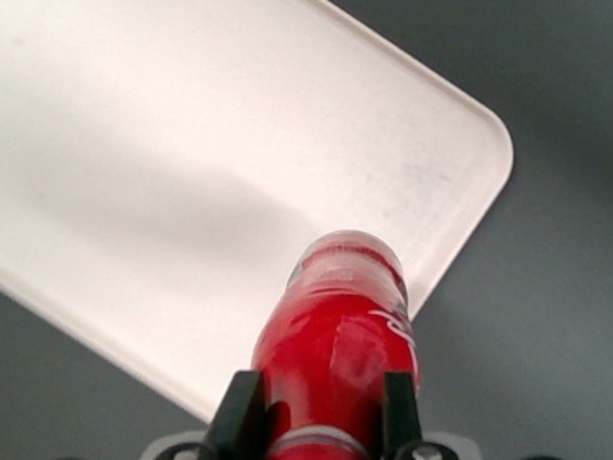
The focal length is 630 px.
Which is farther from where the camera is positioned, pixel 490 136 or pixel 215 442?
pixel 490 136

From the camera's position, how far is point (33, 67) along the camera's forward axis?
411 mm

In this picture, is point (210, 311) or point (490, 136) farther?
point (210, 311)

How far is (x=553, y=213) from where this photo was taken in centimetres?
40.4

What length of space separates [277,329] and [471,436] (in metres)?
0.298

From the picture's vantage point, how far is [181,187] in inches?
16.34

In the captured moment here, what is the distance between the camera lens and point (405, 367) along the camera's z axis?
17.2cm

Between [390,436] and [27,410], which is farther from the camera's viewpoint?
[27,410]

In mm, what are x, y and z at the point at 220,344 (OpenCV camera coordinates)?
(-56, 75, 428)

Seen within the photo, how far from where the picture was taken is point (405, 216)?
1.341 ft

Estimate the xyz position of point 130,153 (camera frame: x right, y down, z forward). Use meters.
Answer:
(-0.113, -0.050, 0.414)

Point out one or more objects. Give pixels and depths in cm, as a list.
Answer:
- tray (117, 139): 41.4 cm
- red coke bottle (331, 356): 16.0 cm

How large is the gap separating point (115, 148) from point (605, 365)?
1.163ft

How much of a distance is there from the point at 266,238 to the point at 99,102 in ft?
0.454

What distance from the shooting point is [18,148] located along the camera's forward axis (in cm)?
41.8

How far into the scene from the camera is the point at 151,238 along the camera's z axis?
0.421 metres

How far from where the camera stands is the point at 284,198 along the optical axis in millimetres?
412

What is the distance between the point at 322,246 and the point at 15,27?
0.959 feet
